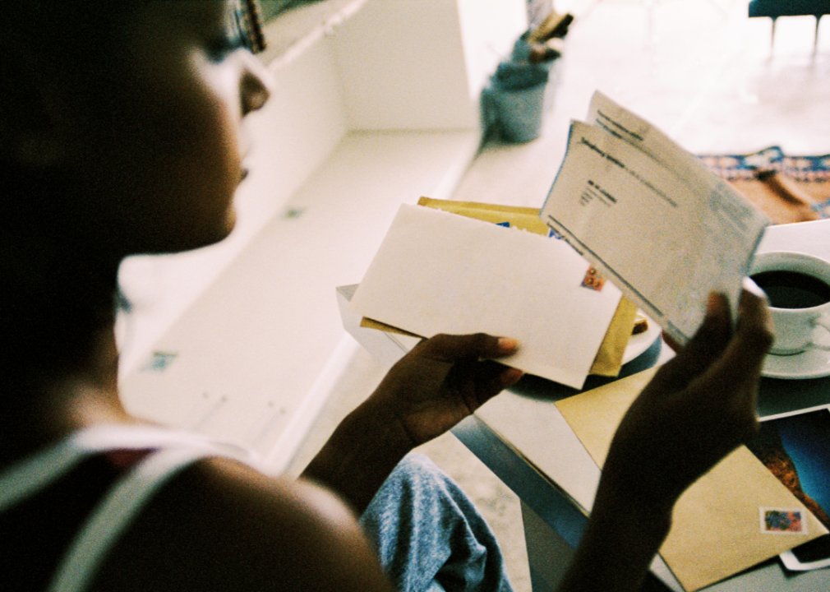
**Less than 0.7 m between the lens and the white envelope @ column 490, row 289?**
yes

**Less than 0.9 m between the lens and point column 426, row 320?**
yes

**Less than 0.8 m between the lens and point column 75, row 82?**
yes

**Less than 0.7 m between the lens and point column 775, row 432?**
yes

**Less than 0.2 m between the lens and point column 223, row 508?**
no

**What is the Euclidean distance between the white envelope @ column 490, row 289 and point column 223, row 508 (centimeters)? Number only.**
27.3

